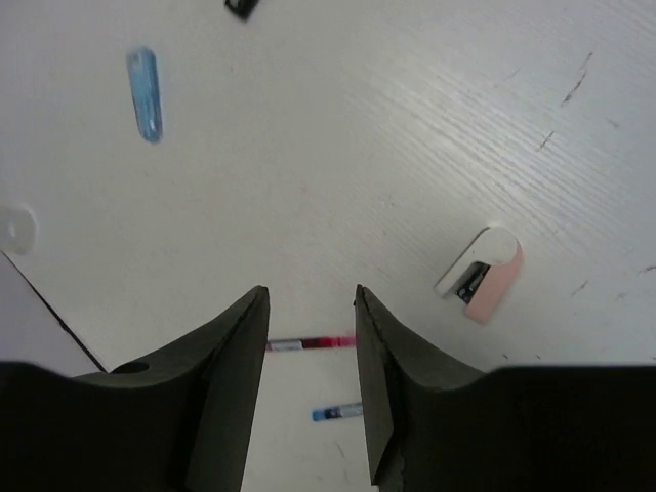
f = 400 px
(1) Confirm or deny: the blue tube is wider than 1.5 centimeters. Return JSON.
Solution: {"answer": true}
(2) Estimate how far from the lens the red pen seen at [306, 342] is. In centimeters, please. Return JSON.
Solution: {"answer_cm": 34.6}
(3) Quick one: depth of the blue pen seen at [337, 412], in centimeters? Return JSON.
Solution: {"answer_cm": 34.1}
